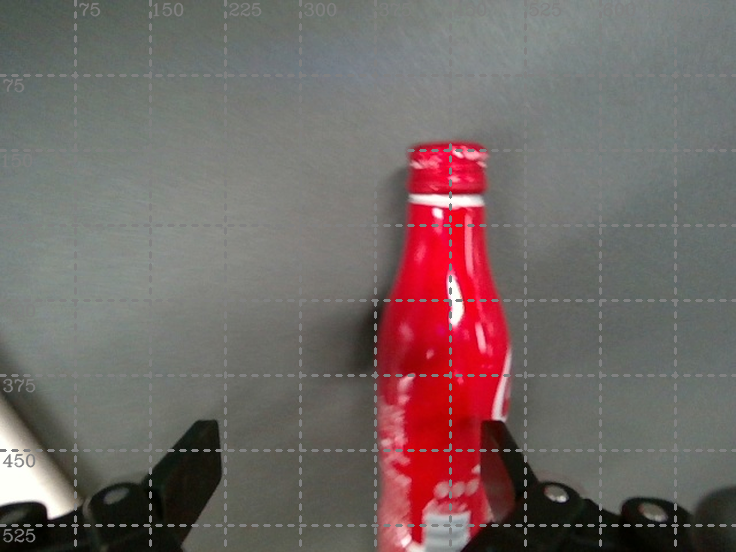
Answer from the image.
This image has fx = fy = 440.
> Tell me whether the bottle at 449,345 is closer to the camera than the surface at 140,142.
Yes
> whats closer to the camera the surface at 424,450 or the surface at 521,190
The surface at 424,450
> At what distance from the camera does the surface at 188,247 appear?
0.184 m
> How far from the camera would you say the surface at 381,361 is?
0.167 m
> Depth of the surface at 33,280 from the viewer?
0.186 m
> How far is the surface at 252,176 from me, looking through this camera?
0.178 m
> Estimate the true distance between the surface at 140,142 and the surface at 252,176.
0.046 m
